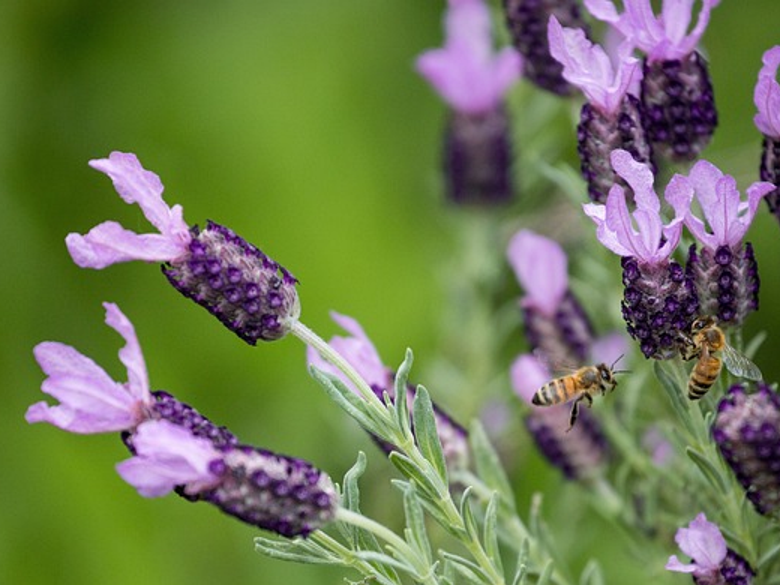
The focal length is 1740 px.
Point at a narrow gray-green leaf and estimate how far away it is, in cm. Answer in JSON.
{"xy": [428, 434], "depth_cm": 25.3}
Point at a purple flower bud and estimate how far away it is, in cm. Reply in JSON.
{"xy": [192, 257], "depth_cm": 24.3}
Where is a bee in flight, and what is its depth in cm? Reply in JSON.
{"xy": [578, 387], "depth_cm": 28.3}
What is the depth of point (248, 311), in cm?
24.3
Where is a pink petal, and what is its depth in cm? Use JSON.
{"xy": [120, 246], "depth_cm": 23.8}
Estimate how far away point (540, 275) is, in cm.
29.8
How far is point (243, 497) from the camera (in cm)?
22.8
